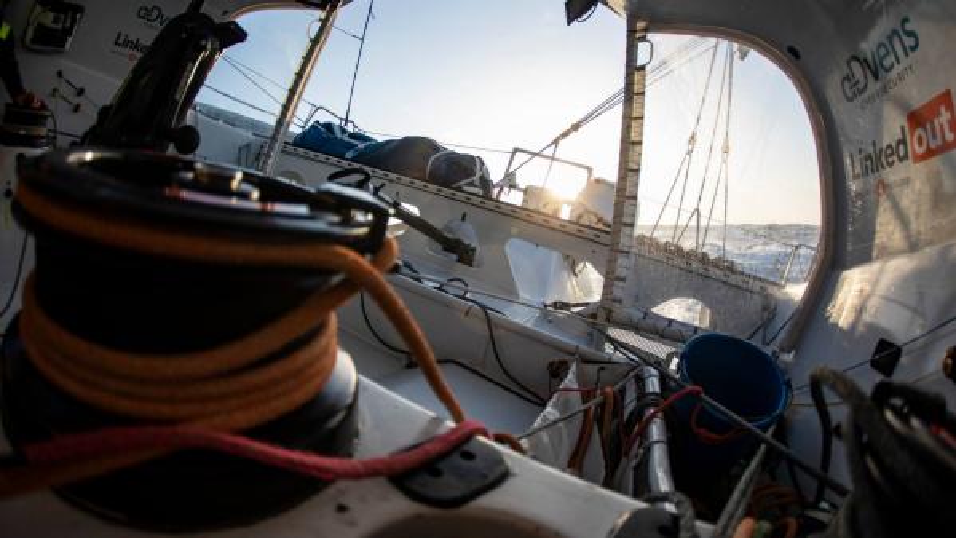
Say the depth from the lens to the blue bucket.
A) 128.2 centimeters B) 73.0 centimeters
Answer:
A
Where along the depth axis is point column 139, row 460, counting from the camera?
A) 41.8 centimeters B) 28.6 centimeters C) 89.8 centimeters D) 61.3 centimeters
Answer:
A
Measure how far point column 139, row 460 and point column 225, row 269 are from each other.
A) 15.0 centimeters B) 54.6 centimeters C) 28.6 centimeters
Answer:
A
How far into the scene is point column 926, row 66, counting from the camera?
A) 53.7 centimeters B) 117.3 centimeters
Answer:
B
